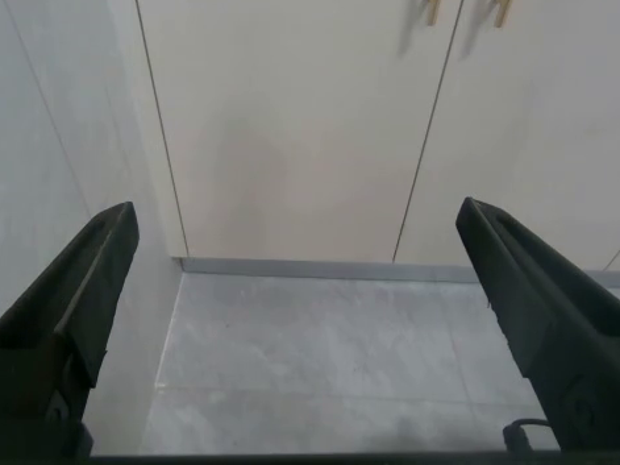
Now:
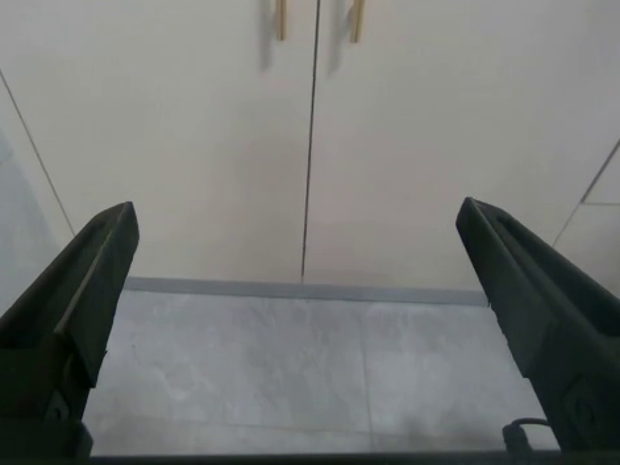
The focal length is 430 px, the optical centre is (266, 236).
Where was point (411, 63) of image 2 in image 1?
[539, 48]
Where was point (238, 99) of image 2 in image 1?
[372, 81]
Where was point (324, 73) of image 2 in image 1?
[457, 57]
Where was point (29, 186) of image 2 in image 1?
[149, 166]
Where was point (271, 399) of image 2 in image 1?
[370, 373]
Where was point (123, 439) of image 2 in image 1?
[233, 411]
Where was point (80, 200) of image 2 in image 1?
[196, 180]
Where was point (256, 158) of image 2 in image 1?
[376, 139]
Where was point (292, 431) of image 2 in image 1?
[395, 401]
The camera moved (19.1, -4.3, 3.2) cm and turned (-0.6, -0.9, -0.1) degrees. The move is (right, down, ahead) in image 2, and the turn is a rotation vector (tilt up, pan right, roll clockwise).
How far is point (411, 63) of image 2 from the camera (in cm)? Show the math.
In image 1: (539, 48)
Lens distortion: too large to triangulate
Depth ≈ 50.4 cm
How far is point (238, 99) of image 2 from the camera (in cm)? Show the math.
In image 1: (372, 81)
Lens distortion: small
Without the rotation = (372, 81) rotated by (0.6, 0.9, 0.1) degrees = (380, 75)
Disparity in x = 380 - 238 = 142 px
Pixels from centre = 380 - 266 = 114 px
Depth = (focal length * move right - pixels from centre * move ahead) / disparity = (430 * 19.1 - 114 * 3.2) / 142 = (8213 - 364.8) / 142 = 7848.2 / 142 = 55.3 cm
